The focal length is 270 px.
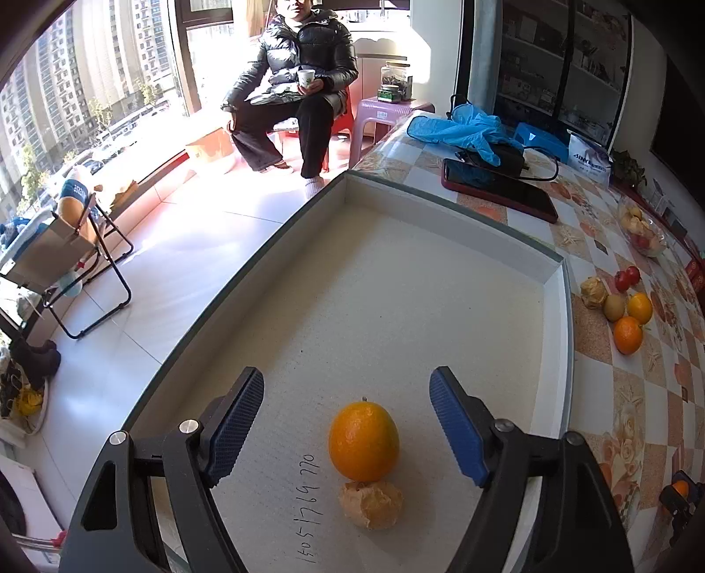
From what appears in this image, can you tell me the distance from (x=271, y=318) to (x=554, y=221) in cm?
33.4

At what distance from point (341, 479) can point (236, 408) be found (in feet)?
0.238

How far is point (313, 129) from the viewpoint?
946 mm

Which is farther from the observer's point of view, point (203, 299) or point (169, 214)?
point (169, 214)

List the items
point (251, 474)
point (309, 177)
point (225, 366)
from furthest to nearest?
point (309, 177), point (225, 366), point (251, 474)

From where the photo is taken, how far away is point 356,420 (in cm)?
10.4

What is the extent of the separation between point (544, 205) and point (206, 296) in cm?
98.8

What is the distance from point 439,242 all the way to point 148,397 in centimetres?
23.4

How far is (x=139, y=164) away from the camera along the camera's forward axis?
3.904ft

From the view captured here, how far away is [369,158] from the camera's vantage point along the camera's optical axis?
0.315 meters

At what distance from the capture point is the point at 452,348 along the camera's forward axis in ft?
0.525

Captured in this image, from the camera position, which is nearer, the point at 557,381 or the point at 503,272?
the point at 557,381

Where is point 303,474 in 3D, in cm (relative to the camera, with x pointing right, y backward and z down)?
(-2.2, -11.6, 8.8)

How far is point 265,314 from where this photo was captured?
17.1 centimetres

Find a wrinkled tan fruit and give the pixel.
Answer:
(371,504)

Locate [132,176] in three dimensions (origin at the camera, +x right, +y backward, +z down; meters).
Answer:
(-1.351, -1.176, -0.790)

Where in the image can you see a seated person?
(295, 79)

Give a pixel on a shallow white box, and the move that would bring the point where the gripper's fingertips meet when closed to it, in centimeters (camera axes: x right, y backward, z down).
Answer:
(440, 282), offset (7.0, -6.0, -4.8)

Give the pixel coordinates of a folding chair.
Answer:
(71, 264)

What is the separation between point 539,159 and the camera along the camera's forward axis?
377 millimetres

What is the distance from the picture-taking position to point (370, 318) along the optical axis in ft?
0.564
